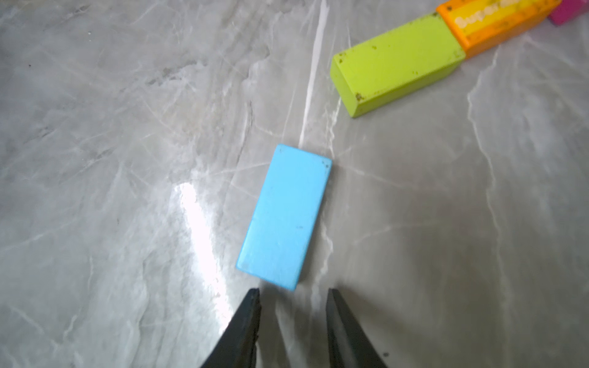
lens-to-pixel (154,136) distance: 121 mm
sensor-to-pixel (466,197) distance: 105 mm
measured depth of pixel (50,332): 103 mm
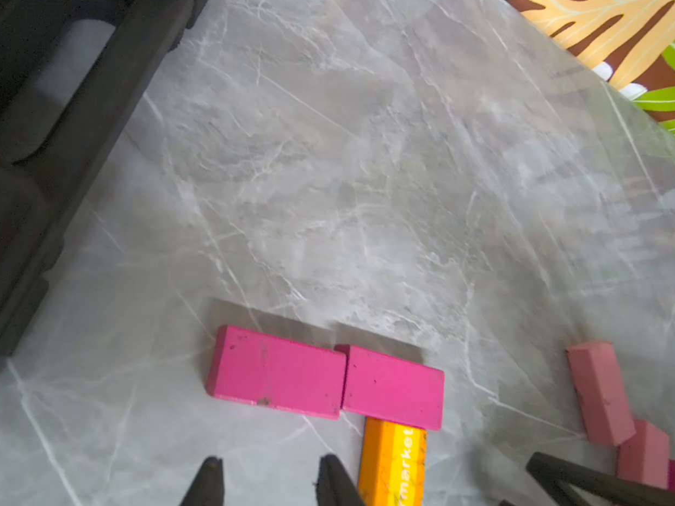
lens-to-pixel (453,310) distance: 240 mm
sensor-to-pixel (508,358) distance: 256 mm
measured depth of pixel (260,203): 183 mm
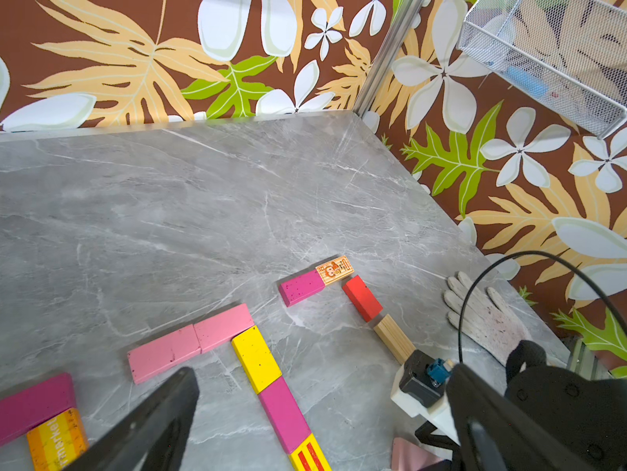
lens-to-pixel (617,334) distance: 487 mm
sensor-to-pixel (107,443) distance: 65 mm
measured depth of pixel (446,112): 614 mm
